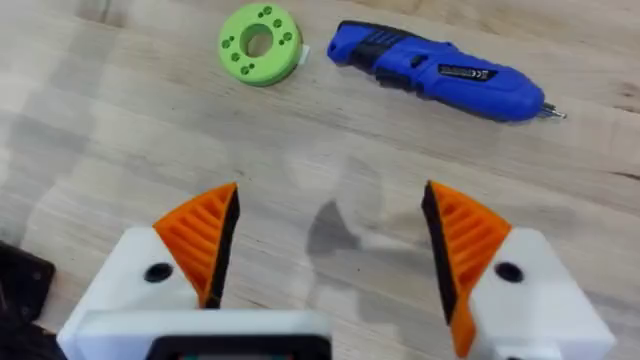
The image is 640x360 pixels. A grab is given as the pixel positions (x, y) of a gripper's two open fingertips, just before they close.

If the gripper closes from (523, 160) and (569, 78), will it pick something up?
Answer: No

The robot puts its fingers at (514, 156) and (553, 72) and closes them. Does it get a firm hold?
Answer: No

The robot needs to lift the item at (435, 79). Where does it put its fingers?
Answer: [[416, 107], [443, 36]]

